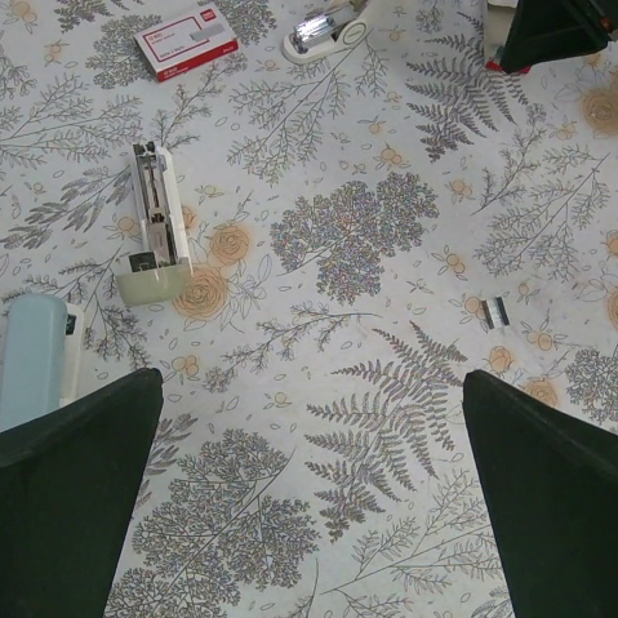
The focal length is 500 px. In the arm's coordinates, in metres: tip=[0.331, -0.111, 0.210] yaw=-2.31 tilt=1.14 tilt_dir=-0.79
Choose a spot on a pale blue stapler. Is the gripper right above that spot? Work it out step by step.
Pale blue stapler: at (44, 332)
Where the gripper would land: (280, 418)
Offset right in the picture ≈ -0.140 m
Offset up in the picture ≈ 0.045 m
Picture right, in the arm's axes = (cos(yaw), sin(yaw)) = (cos(-2.31), sin(-2.31)) = (-0.674, -0.739)
Picture up, in the arm's axes = (-sin(yaw), cos(yaw)) = (0.739, -0.674)
Move = offset right · picture right + offset up · picture up = -0.140 · (-0.674, -0.739) + 0.045 · (0.739, -0.674) = (0.128, 0.073) m
Goal = tip + move = (0.331, -0.111) + (0.128, 0.073) = (0.459, -0.038) m
Distance to move = √(0.128² + 0.073²) = 0.147 m
Lined up (within 0.02 m)? 0.147 ≥ 0.02, so no
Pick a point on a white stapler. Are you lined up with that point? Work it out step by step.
White stapler: at (161, 267)
Where the gripper would land: (280, 418)
Offset right in the picture ≈ -0.074 m
Offset up in the picture ≈ 0.083 m
Picture right, in the arm's axes = (cos(yaw), sin(yaw)) = (cos(-2.31), sin(-2.31)) = (-0.674, -0.739)
Picture up, in the arm's axes = (-sin(yaw), cos(yaw)) = (0.739, -0.674)
Move = offset right · picture right + offset up · picture up = -0.074 · (-0.674, -0.739) + 0.083 · (0.739, -0.674) = (0.111, -0.001) m
Goal = tip + move = (0.331, -0.111) + (0.111, -0.001) = (0.442, -0.112) m
Distance to move = √(0.111² + (-0.001)²) = 0.111 m
Lined up (within 0.02 m)? 0.111 ≥ 0.02, so no
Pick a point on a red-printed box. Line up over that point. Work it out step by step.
Red-printed box: at (177, 45)
Where the gripper would land: (280, 418)
Offset right in the picture ≈ -0.085 m
Offset up in the picture ≈ 0.272 m
Picture right, in the arm's axes = (cos(yaw), sin(yaw)) = (cos(-2.31), sin(-2.31)) = (-0.674, -0.739)
Picture up, in the arm's axes = (-sin(yaw), cos(yaw)) = (0.739, -0.674)
Move = offset right · picture right + offset up · picture up = -0.085 · (-0.674, -0.739) + 0.272 · (0.739, -0.674) = (0.258, -0.121) m
Goal = tip + move = (0.331, -0.111) + (0.258, -0.121) = (0.589, -0.232) m
Distance to move = √(0.258² + (-0.121)²) = 0.285 m
Lined up before the move (within 0.02 m)? 0.285 ≥ 0.02, so no
